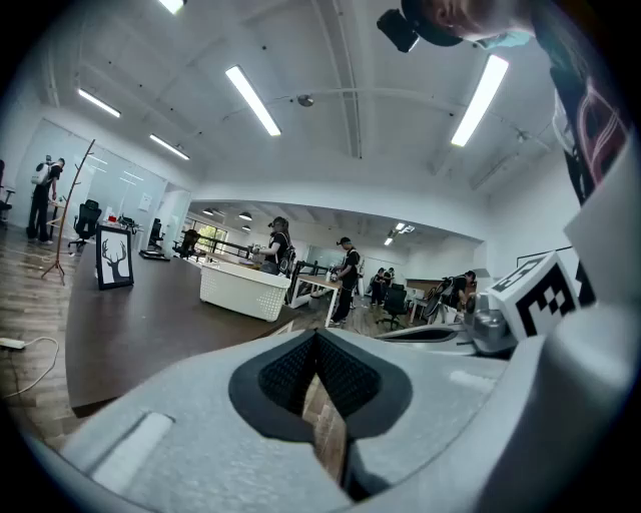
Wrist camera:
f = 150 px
distance camera to the spot at pixel x=295, y=384: 0.07 m.
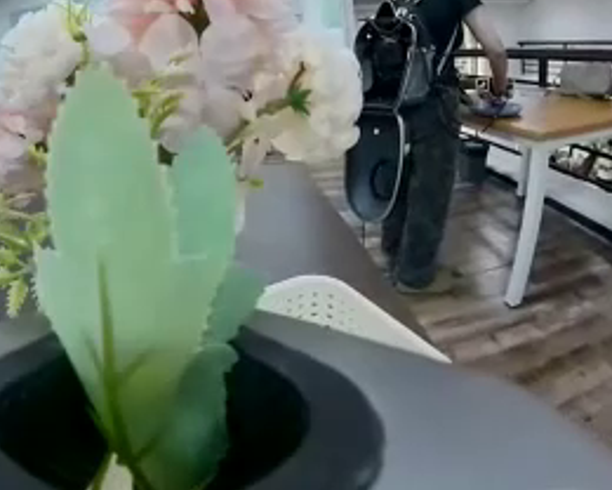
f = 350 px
distance camera to the spot at pixel x=406, y=184: 1.67 m.
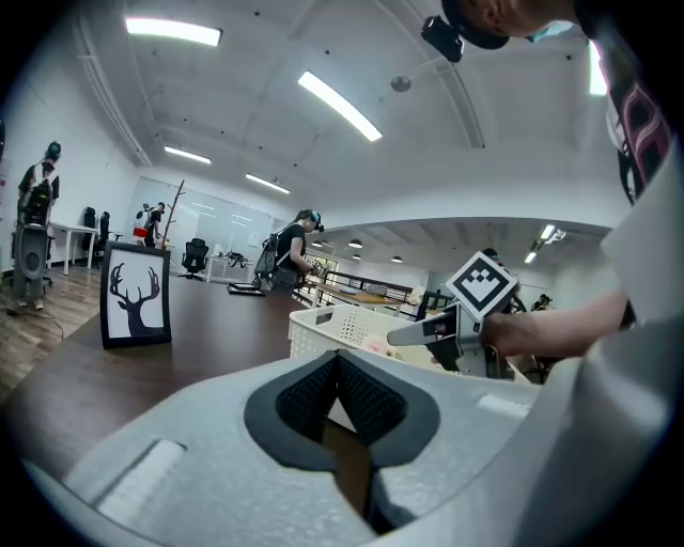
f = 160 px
distance camera to the spot at pixel x=314, y=305: 2.47 m.
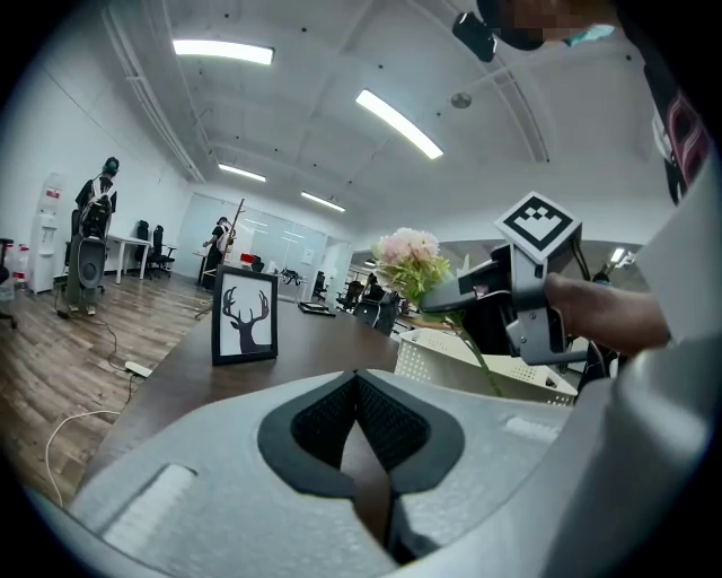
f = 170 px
distance camera to the spot at pixel x=375, y=436: 0.08 m.
